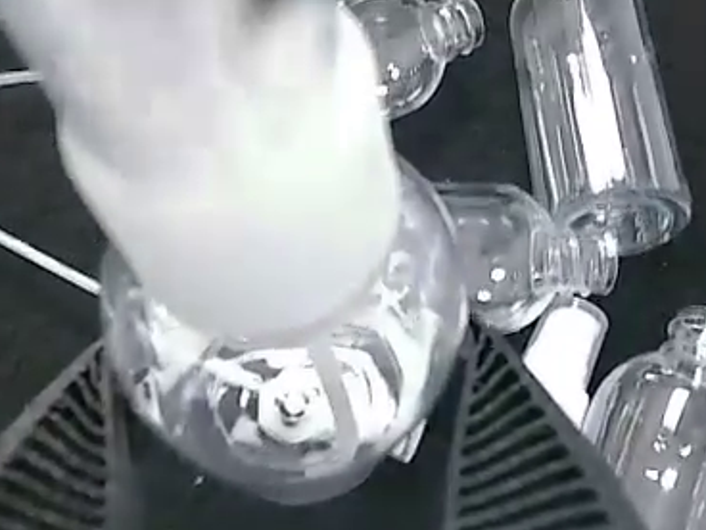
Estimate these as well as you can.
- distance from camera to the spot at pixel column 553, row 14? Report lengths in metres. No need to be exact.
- 0.26 m
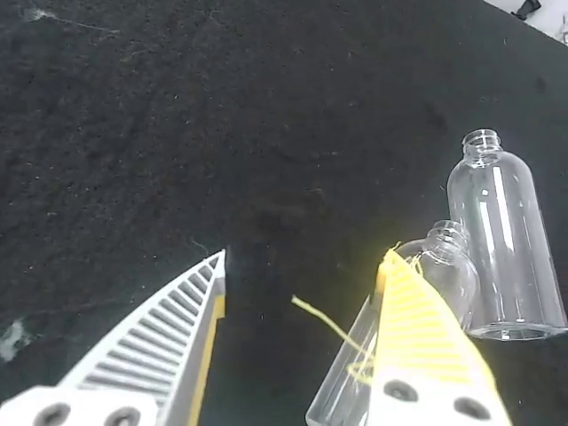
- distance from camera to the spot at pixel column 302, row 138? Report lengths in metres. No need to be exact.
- 0.22 m
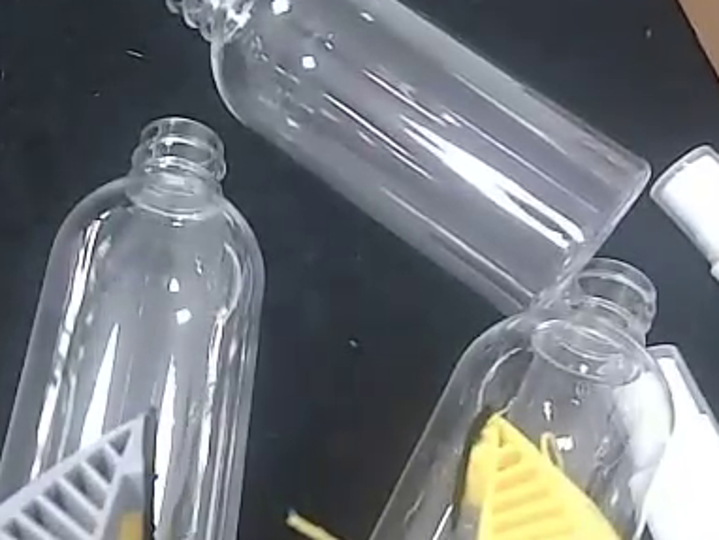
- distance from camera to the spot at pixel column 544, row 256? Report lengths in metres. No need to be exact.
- 0.19 m
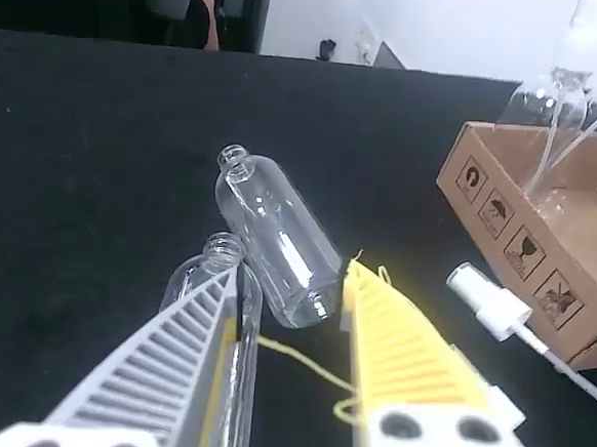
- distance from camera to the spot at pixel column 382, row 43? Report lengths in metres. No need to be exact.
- 1.39 m
